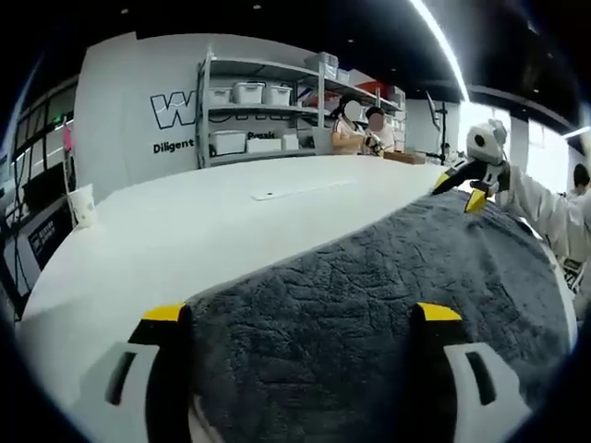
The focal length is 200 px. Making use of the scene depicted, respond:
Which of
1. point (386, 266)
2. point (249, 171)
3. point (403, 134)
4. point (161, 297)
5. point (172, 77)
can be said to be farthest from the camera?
point (403, 134)

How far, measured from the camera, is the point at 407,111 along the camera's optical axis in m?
4.588

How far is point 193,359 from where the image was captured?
0.073m

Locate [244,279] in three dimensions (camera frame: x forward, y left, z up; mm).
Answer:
(143, 43, -45)

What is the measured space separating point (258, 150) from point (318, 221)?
7.258ft

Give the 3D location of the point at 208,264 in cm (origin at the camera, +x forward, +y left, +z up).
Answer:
(16.2, 8.3, -4.0)

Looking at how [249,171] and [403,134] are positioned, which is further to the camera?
[403,134]

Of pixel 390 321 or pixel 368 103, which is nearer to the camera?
pixel 390 321

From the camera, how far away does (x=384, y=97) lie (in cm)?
405.0

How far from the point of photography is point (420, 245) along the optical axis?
7.36 inches

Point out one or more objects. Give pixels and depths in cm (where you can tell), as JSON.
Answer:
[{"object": "white table", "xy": [185, 221], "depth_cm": 24.8}, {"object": "dark grey towel", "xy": [369, 268], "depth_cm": 15.6}, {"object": "thin flat strip", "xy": [305, 189], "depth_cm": 39.9}, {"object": "paper cup", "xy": [81, 205]}]

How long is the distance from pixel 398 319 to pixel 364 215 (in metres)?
0.186

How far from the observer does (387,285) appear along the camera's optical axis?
134 millimetres

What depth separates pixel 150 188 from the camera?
48.5 centimetres

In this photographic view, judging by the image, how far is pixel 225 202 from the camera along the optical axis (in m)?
0.325

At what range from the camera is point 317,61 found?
2.198 metres

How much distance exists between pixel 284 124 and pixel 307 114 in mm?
417

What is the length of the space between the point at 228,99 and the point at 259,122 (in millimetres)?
802
